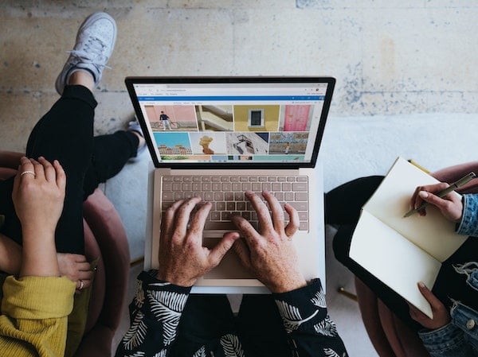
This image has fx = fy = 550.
object length the laptop keyboard at pixel <236, 195>: 27 centimetres
Distance (the laptop keyboard at pixel <236, 195>, the white sneaker at pixel <90, 48>): 61 centimetres
the white sneaker at pixel <90, 48> est. width: 9 centimetres
the laptop keyboard at pixel <236, 195> vs the white sneaker at pixel <90, 48> farther: the white sneaker
